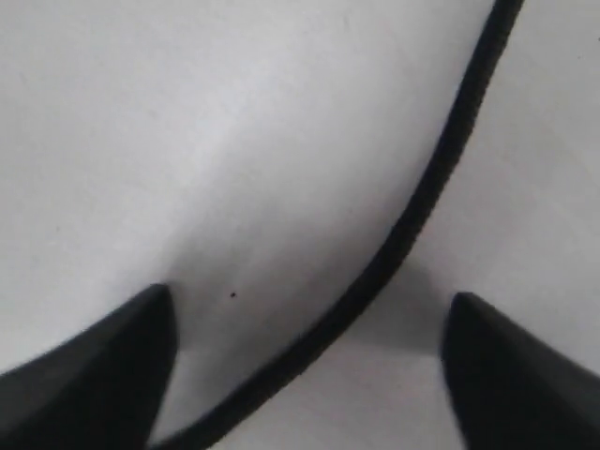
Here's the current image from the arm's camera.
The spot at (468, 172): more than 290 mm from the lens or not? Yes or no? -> no
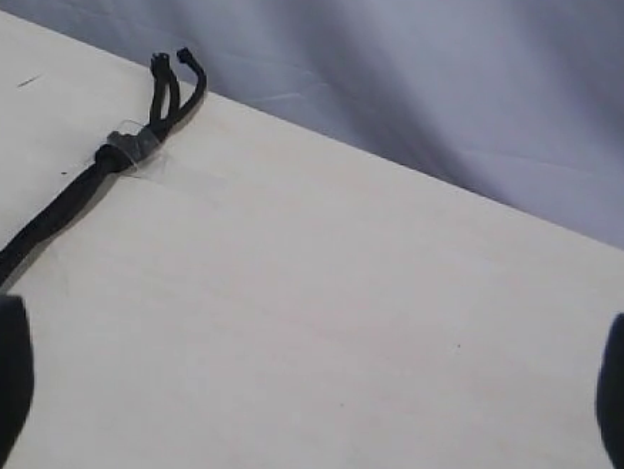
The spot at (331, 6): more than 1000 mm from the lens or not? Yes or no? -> no
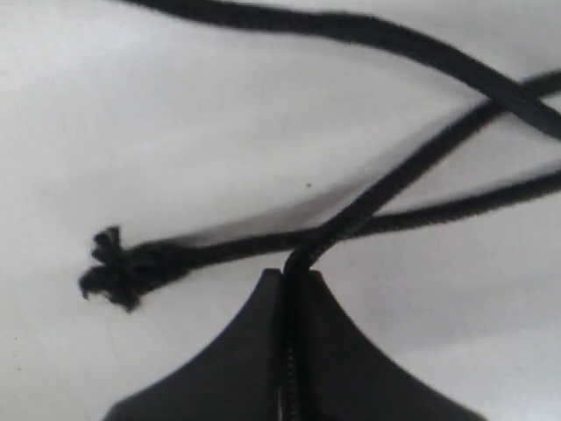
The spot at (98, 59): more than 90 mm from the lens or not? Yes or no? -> yes
